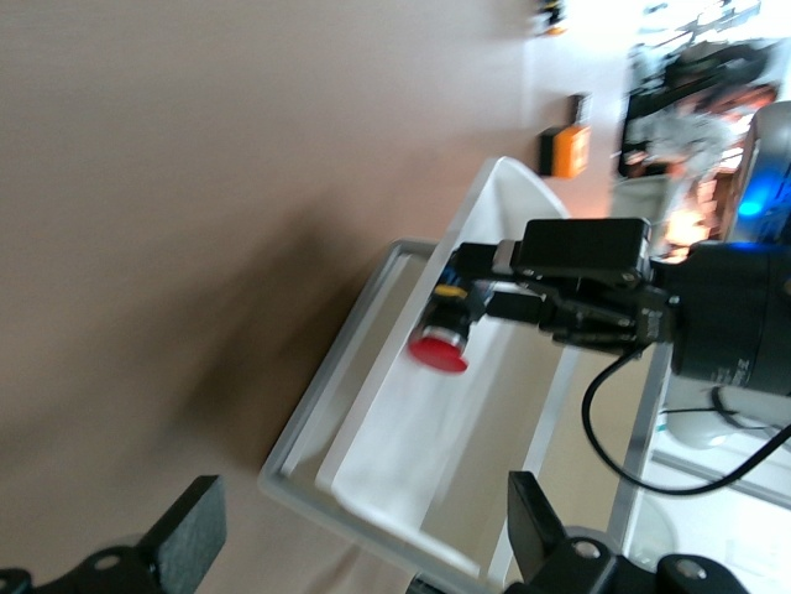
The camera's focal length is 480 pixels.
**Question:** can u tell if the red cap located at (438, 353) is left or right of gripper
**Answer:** right

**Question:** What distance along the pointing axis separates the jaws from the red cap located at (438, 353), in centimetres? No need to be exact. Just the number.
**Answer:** 15

